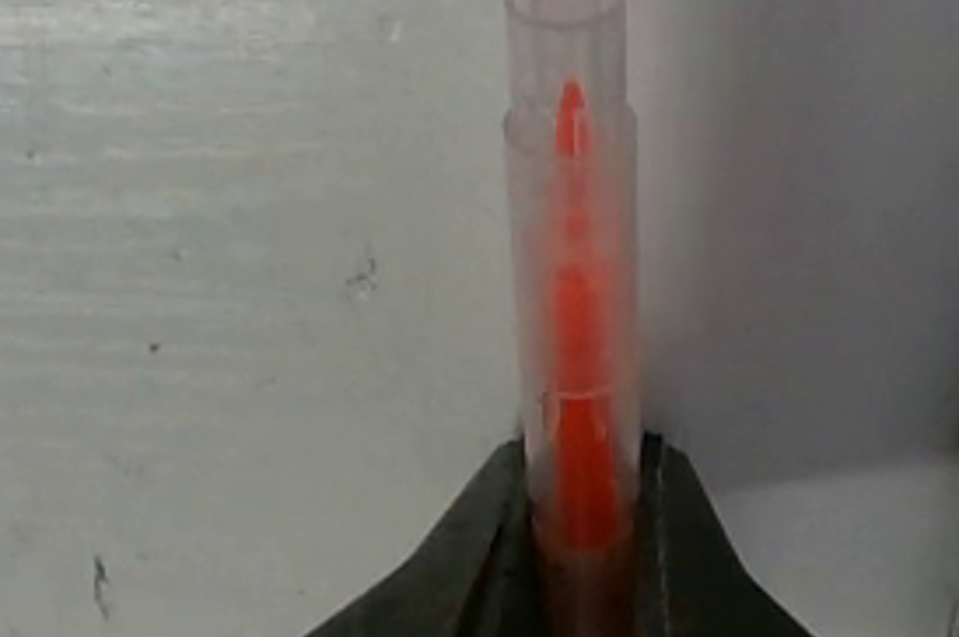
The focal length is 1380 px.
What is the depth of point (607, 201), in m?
0.115
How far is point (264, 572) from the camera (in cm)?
16.3
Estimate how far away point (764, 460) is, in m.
0.149
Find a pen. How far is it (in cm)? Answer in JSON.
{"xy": [568, 124], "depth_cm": 11.1}
